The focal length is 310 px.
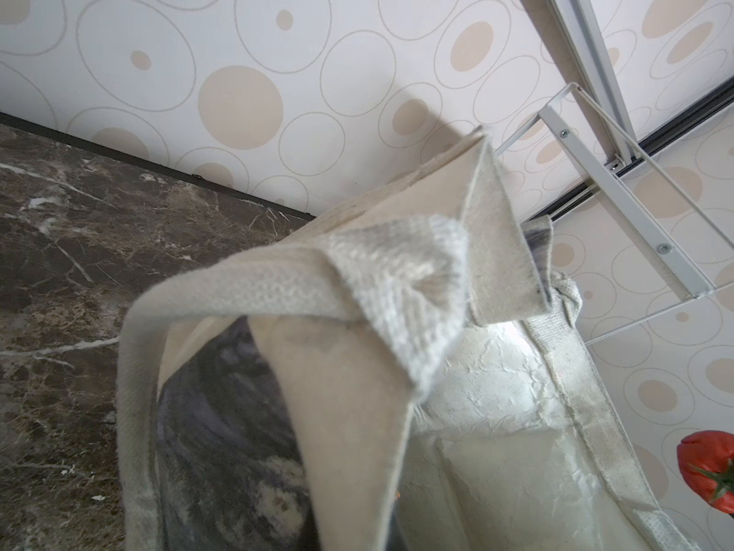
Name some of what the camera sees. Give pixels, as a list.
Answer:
- strap (246, 295)

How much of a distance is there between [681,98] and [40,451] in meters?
1.045

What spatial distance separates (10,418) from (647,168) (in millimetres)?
1064

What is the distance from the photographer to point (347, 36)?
1.195 ft

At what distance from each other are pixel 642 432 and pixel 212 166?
95.3cm

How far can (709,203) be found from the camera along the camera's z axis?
657 millimetres

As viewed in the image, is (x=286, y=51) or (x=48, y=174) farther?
(x=286, y=51)

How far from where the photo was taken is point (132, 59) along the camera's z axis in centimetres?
30.7

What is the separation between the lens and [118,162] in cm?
33.7

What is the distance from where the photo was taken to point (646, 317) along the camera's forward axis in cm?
68.0

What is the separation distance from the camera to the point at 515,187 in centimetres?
72.1

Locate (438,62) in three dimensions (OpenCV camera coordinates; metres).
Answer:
(0.096, -0.271, 0.427)

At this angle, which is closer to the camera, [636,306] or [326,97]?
[326,97]

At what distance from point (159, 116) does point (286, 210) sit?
0.668ft

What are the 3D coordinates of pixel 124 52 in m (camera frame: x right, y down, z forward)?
(-0.249, -0.214, 0.300)

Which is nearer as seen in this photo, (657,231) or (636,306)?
(657,231)

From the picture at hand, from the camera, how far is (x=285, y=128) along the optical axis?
0.430 m

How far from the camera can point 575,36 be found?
0.417m
